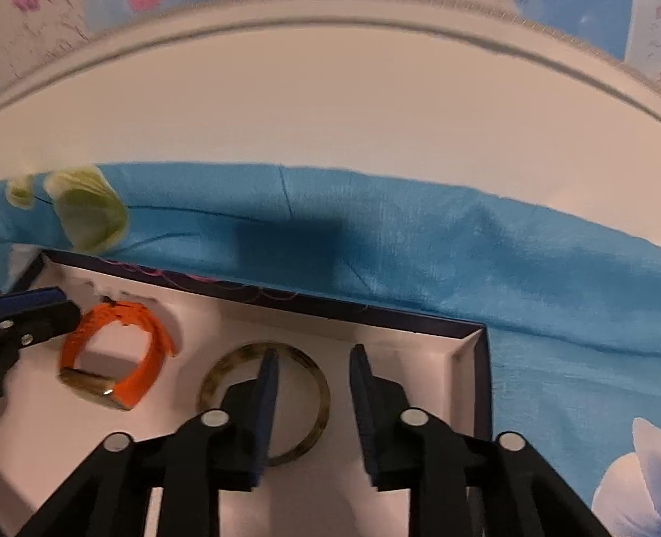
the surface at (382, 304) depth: 15 centimeters
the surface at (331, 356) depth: 16 centimeters
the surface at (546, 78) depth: 13 centimeters
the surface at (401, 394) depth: 9 centimeters
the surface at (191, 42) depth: 15 centimeters
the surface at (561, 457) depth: 12 centimeters
